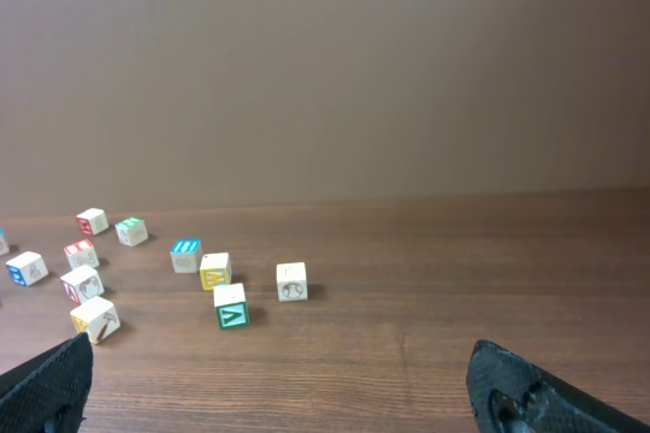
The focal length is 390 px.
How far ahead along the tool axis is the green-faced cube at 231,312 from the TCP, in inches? 9.0 in along the approach axis.
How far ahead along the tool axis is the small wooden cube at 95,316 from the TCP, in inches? 8.7 in along the approach axis.
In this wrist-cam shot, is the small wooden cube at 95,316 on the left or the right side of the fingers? For the small wooden cube at 95,316, it's left.
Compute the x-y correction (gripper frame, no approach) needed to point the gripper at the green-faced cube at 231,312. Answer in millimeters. To line the gripper up with the green-faced cube at 231,312 in its own frame, it should move 48 mm to the left and 167 mm down.
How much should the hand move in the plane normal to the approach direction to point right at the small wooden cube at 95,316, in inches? It's 6.9 in to the left and 6.6 in down in the gripper's frame.
